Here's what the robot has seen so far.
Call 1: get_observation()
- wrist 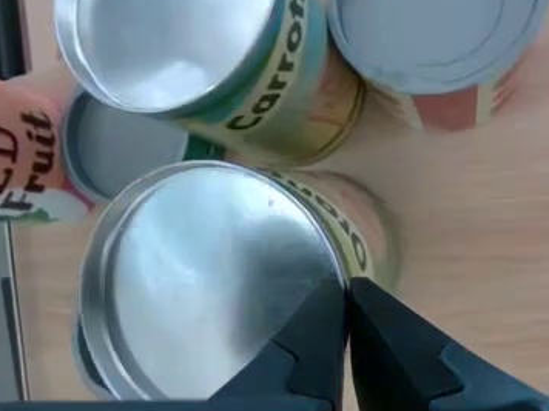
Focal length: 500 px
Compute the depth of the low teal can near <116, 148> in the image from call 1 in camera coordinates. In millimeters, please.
212 millimetres.
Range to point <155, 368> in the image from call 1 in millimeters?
128 millimetres.
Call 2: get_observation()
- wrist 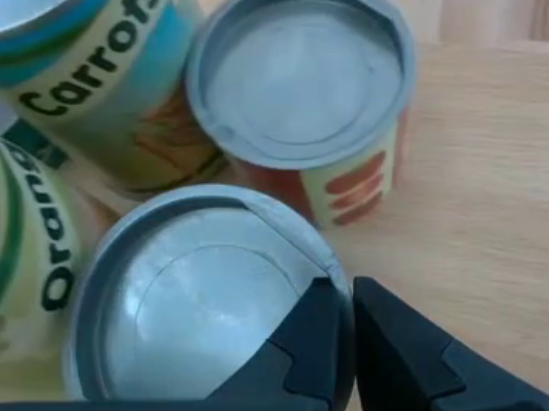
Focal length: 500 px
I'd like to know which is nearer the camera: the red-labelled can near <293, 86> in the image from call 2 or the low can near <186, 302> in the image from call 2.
The low can.
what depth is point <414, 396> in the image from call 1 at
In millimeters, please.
62 millimetres.
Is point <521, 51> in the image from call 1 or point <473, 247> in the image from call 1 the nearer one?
Point <521, 51> in the image from call 1.
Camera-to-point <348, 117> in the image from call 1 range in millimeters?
193 millimetres.
